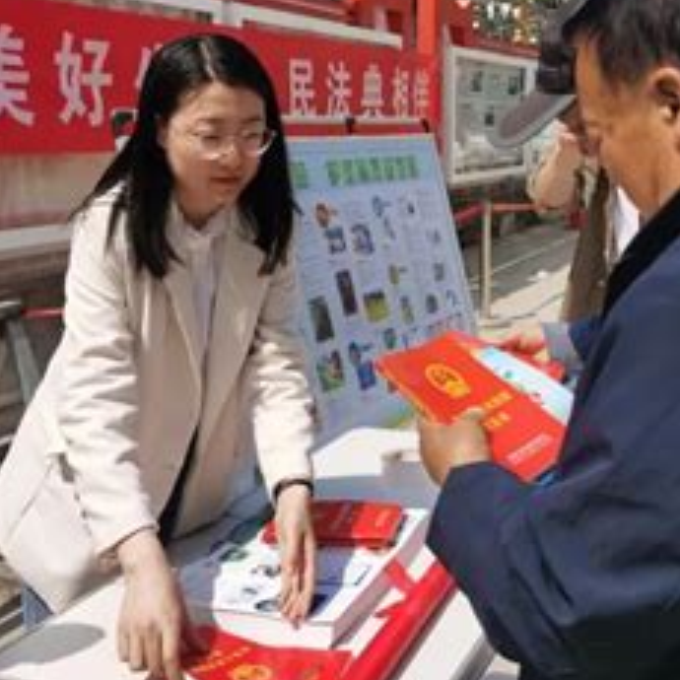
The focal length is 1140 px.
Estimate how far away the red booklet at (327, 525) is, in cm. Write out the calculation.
Opposite edges: (268, 521), (400, 529)
True span ≈ 21.0 cm
Apparent span = √((400 - 268)² + (529 - 521)²) = 132 px
Depth = focal length · true span / apparent span = 1140 · 21.0 / 132 = 181.4 cm
